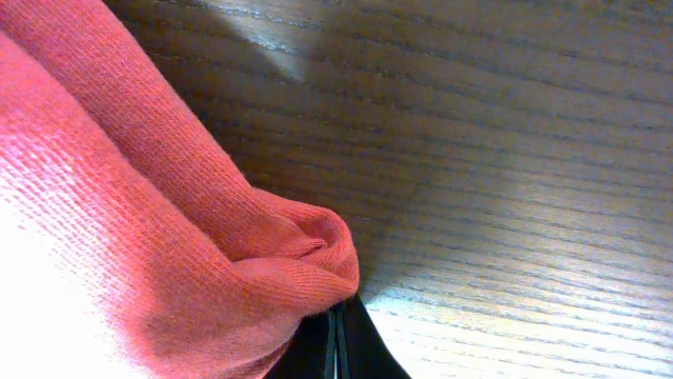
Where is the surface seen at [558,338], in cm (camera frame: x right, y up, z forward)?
(6.5, -4.3, 9.8)

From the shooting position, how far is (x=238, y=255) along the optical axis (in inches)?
3.11

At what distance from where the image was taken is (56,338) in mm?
73

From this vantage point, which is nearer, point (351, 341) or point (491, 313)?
point (351, 341)

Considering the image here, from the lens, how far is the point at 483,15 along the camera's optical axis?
0.07 metres

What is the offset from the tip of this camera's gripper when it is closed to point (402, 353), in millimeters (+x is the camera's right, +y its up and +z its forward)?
(21, -16, 9)

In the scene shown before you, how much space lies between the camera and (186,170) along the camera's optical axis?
0.07 meters

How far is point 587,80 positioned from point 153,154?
90 mm

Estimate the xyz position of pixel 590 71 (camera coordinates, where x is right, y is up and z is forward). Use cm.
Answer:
(5.2, 2.4, 6.9)

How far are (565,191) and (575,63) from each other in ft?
0.09

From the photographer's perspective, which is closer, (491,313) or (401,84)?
(401,84)

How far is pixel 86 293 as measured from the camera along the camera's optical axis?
63 mm

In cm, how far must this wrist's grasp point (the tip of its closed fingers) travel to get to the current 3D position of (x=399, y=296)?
1.9

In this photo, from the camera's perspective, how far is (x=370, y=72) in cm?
7.2

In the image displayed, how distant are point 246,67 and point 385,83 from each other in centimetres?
3.0

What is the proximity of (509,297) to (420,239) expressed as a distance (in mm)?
32

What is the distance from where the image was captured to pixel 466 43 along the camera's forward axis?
6.8 cm

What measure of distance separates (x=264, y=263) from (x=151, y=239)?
2.3 cm

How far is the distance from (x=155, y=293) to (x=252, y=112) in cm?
4.2

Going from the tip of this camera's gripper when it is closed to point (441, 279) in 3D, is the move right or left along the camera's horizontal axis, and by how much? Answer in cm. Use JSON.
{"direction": "right", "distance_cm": 2.9}

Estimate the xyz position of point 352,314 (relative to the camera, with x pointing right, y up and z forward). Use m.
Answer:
(0.004, -0.028, 0.075)

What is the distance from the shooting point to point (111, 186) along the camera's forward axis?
0.191 ft

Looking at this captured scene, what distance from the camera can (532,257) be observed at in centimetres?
8.7
